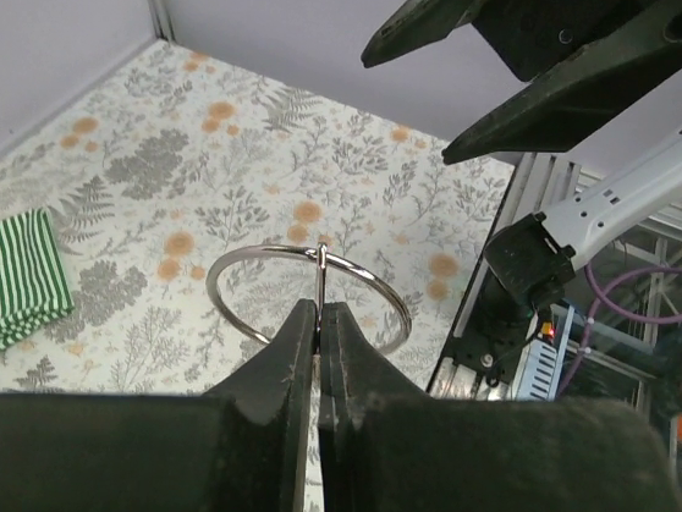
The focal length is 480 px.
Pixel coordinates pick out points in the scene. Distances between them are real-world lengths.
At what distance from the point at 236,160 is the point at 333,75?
260 millimetres

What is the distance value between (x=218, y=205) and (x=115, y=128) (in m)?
0.245

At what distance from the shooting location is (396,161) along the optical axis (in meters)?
0.750

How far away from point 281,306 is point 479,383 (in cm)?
25.2

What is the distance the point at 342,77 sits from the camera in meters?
0.845

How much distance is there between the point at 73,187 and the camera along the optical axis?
2.229 feet

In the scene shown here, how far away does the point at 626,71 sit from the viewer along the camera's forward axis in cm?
15.7

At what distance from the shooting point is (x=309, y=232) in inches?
25.99

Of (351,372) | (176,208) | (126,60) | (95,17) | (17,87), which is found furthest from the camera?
(126,60)

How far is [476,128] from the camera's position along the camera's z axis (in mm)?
159

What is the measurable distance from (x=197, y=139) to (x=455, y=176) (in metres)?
0.412

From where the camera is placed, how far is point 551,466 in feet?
0.102

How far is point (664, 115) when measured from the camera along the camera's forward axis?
67.3 centimetres

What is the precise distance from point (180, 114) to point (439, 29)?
0.687 meters

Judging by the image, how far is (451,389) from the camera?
0.548 meters

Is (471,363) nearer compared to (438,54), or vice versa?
(471,363)

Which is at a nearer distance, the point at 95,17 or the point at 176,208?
the point at 176,208

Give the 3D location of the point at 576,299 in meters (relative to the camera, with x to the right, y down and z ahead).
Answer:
(0.308, 0.057, 0.628)

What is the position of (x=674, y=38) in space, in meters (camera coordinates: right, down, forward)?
(0.103, -0.068, 0.148)

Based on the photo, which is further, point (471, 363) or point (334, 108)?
point (334, 108)

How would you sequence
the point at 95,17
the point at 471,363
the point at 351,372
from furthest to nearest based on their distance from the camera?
1. the point at 95,17
2. the point at 471,363
3. the point at 351,372

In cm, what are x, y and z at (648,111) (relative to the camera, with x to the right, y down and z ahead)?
(43.6, -20.5, 67.7)

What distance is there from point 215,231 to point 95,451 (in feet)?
2.104
